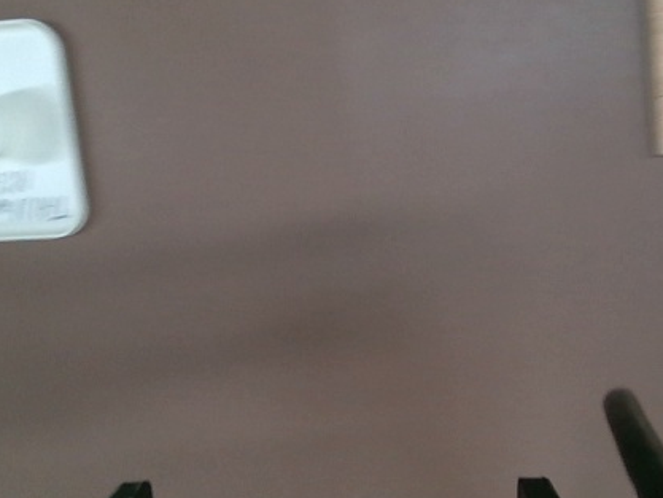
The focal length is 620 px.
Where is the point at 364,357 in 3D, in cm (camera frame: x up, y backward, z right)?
(-11.6, -65.9, 3.7)

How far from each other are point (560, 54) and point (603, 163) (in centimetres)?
11.2

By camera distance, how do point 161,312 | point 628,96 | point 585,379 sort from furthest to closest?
point 161,312 → point 585,379 → point 628,96

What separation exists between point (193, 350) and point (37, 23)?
37.1cm

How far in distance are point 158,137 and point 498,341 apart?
411 mm

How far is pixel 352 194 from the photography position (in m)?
0.629

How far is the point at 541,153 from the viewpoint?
0.592 meters

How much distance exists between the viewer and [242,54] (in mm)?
619

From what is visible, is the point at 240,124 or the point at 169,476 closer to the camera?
the point at 240,124

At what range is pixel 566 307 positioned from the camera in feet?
2.022

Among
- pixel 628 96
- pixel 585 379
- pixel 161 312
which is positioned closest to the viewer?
pixel 628 96

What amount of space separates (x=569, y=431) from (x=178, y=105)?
53.5 centimetres

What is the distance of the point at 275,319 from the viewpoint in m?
0.667

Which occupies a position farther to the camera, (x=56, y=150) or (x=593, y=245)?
(x=56, y=150)

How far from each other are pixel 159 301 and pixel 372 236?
24.5 cm

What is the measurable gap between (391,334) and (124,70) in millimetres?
385

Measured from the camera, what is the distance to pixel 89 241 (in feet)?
2.237

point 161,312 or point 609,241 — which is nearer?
point 609,241

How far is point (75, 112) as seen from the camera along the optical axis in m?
0.656

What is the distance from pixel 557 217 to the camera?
60.1cm

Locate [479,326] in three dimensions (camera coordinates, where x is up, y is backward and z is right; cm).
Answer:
(-8.2, -63.4, 15.5)

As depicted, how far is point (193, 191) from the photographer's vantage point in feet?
2.146

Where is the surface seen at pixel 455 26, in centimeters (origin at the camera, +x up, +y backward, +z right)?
(21.2, -58.3, 11.9)
